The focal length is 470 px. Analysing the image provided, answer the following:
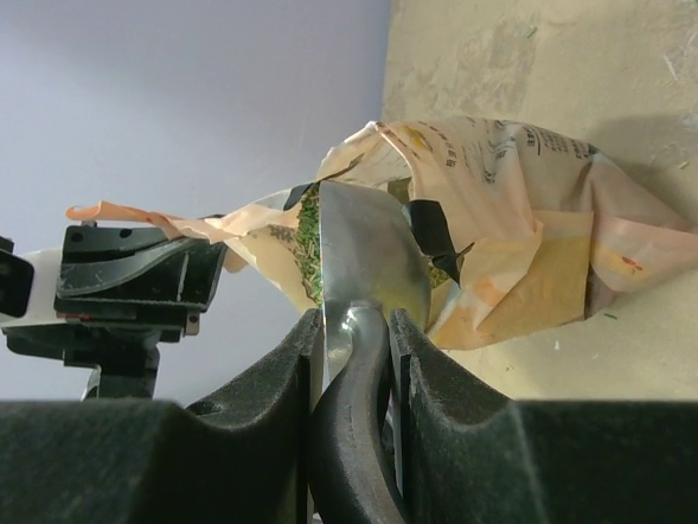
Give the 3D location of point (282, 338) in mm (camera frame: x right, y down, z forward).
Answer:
(-120, 139, 848)

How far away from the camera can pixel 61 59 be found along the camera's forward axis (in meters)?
0.67

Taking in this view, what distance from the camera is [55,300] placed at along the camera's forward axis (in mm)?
314

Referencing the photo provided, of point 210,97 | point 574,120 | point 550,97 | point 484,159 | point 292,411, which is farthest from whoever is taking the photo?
point 210,97

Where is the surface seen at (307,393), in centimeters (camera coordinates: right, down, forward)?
(-0.9, 2.7, 9.6)

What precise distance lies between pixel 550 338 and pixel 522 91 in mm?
208

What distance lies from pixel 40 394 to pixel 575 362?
0.76 metres

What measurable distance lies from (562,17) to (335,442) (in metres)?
0.38

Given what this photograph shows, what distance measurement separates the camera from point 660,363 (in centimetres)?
26.1

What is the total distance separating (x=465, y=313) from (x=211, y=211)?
589mm

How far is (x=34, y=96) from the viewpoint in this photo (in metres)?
0.67

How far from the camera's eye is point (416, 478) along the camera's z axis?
7.5 cm

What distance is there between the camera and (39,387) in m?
0.71

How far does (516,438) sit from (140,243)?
32.3 centimetres

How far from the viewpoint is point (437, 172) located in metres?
0.22

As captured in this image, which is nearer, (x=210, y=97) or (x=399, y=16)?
(x=399, y=16)

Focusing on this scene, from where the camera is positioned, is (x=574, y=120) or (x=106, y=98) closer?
(x=574, y=120)

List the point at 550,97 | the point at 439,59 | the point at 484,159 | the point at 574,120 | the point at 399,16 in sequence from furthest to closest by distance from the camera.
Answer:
the point at 399,16 > the point at 439,59 > the point at 550,97 > the point at 574,120 > the point at 484,159

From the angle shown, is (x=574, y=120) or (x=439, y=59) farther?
(x=439, y=59)

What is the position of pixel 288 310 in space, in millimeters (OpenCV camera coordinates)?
(-108, 86, 838)

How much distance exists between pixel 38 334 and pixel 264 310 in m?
0.47

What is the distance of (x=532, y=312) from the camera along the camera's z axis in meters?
0.27

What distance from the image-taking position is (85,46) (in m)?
0.67
